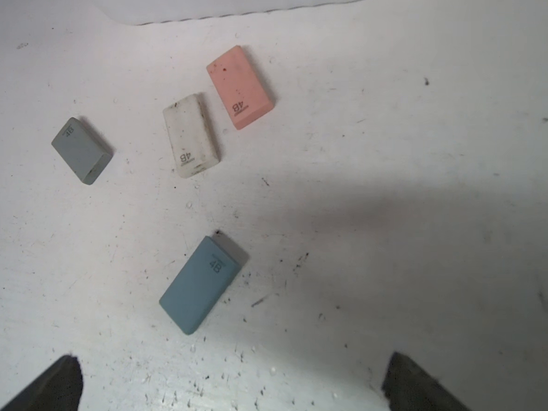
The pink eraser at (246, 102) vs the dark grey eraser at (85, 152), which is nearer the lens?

the pink eraser

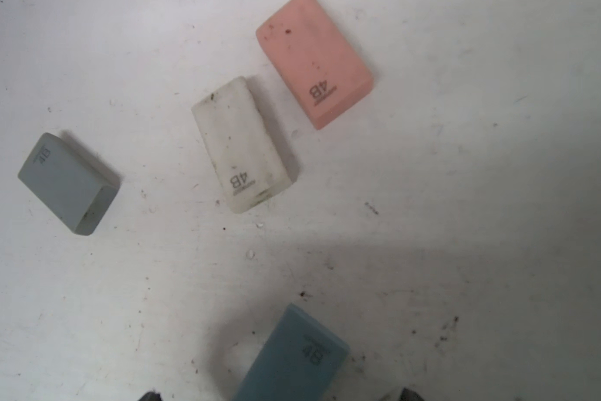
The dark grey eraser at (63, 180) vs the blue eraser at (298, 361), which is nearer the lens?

the blue eraser

